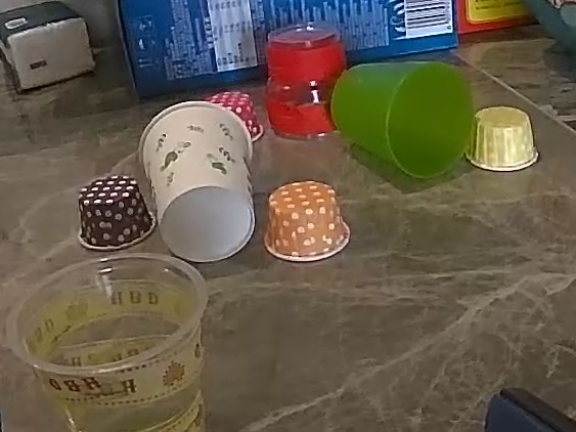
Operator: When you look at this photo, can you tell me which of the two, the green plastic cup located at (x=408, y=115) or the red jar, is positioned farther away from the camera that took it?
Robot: The red jar
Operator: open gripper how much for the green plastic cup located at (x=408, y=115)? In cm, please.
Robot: 9.4 centimeters
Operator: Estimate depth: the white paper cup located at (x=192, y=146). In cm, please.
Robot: 43.0 centimeters
